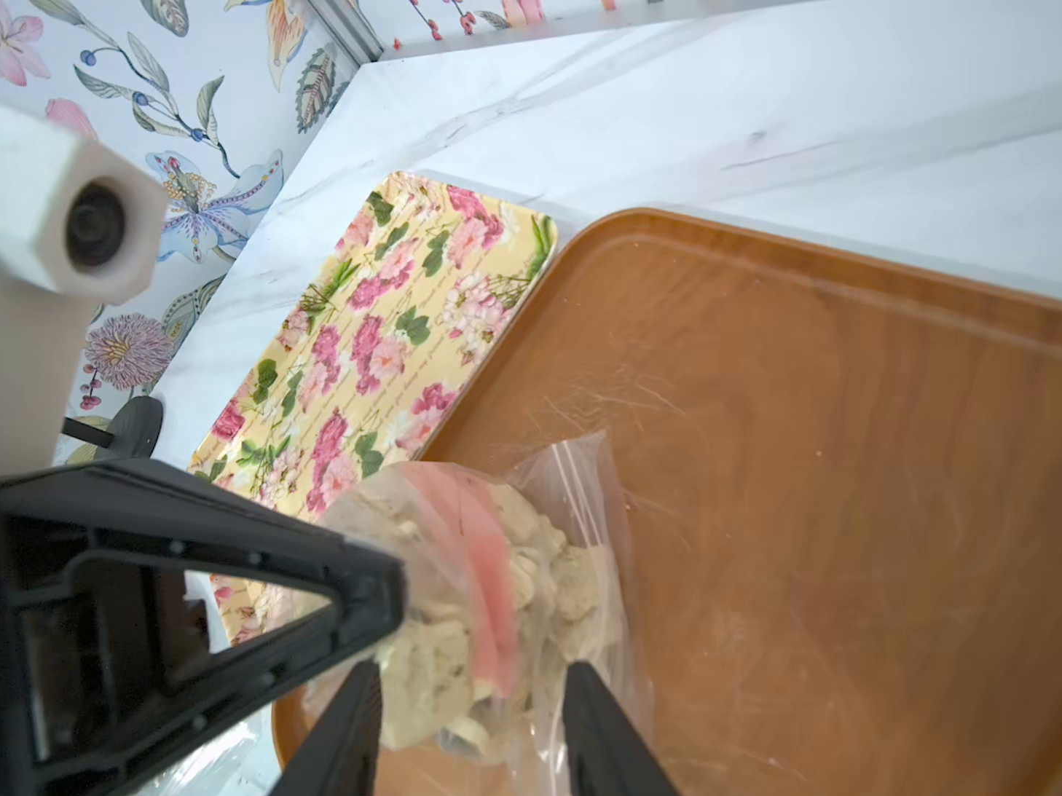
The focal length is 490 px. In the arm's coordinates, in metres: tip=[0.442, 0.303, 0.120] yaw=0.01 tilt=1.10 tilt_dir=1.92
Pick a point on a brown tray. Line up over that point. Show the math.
Brown tray: pixel (902, 444)
Going straight down, the gripper lands at: (635, 713)
Error right in the picture: about 0.097 m
Error up in the picture: about 0.068 m
Picture right, in the arm's axes = (cos(yaw), sin(yaw)) = (cos(0.01), sin(0.01)) = (1.000, 0.010)
Picture up, in the arm's axes = (-sin(yaw), cos(yaw)) = (-0.010, 1.000)
Move = error right * picture right + error up * picture up = 0.097 * (1.000, 0.010) + 0.068 * (-0.010, 1.000) = (0.096, 0.069) m
Goal = tip + move = (0.442, 0.303) + (0.096, 0.069) = (0.538, 0.372) m
Distance to move = sqrt(0.096^2 + 0.069^2) = 0.118 m
Lined up already (within 0.02 m)? 0.118 >= 0.02, so no
